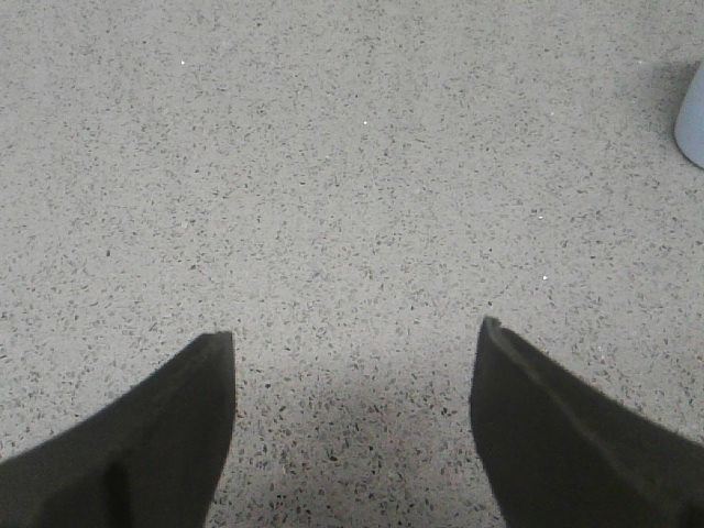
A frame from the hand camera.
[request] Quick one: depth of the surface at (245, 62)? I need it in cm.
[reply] ~37.3 cm.
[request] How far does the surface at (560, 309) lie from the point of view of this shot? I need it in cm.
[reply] ~28.4 cm.
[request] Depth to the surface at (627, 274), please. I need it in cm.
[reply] ~29.4 cm.
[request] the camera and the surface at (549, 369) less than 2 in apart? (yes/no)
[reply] No.
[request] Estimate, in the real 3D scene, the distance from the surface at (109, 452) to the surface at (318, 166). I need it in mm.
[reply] ~269 mm.
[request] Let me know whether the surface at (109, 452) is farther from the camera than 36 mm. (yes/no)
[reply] Yes.
